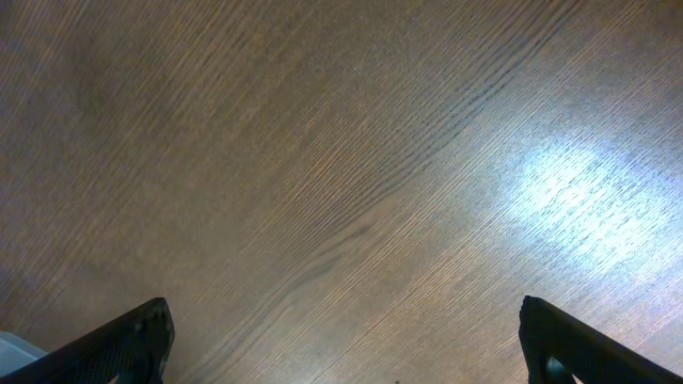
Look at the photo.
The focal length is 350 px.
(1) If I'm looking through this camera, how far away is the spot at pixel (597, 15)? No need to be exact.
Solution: 25 centimetres
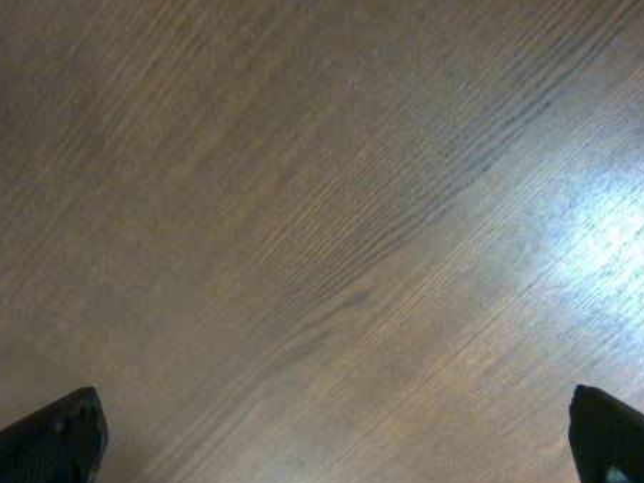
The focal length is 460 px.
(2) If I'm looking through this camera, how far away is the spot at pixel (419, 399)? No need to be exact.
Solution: 32 centimetres
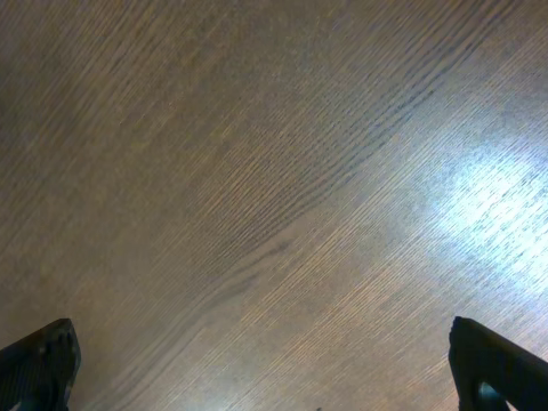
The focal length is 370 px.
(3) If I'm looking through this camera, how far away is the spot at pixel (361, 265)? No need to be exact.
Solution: 31 centimetres
